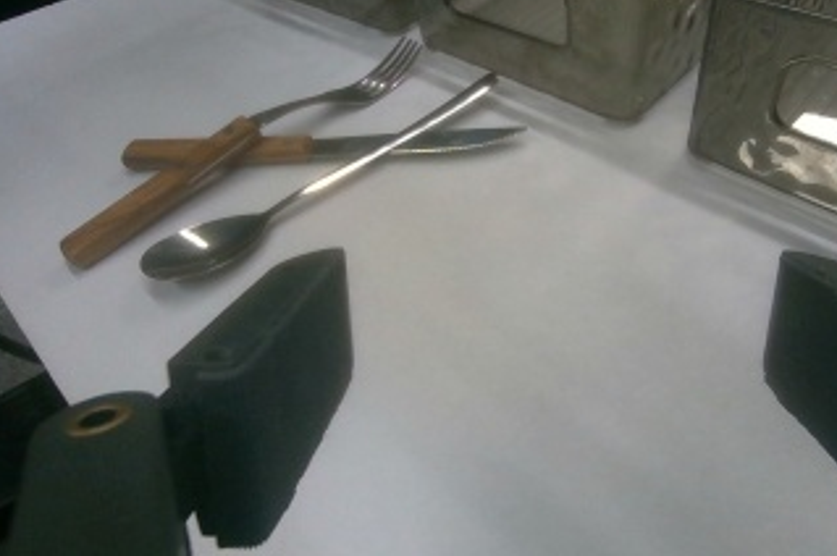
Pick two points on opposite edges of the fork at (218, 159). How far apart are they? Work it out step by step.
Physical size ~ 20.4 cm
Edge pixels: (61, 251), (418, 44)
Size in the image = sqrt((418 - 61)**2 + (251 - 44)**2) = 413 px
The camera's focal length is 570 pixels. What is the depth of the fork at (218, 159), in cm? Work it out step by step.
Distance = focal length * physical size / size in the image = 570 * 20.4 / 413 = 28.2 cm
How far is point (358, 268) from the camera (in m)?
0.233
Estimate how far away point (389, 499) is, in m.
0.170
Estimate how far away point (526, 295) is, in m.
0.216
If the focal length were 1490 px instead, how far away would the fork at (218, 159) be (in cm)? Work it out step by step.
Distance = focal length * physical size / size in the image = 1490 * 20.4 / 413 = 73.6 cm
